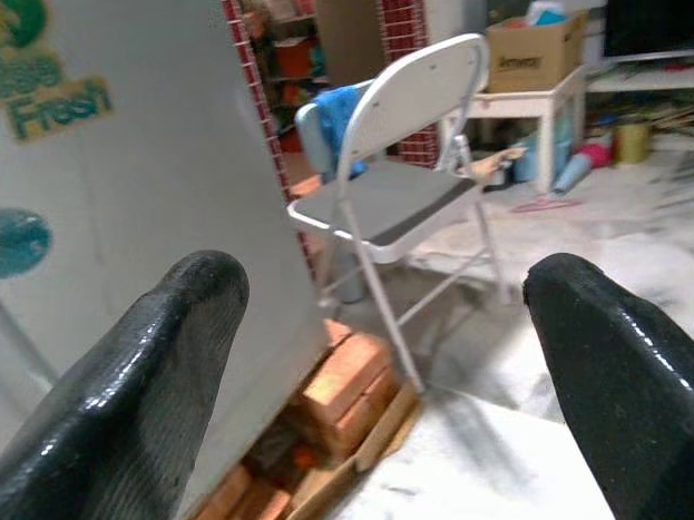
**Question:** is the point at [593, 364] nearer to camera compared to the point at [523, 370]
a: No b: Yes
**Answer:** b

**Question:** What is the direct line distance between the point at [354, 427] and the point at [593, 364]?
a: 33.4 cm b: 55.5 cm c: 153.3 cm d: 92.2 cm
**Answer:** d

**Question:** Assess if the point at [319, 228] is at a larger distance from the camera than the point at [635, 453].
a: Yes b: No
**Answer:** a

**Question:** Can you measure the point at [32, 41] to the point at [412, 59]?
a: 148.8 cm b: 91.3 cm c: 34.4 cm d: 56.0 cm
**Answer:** d

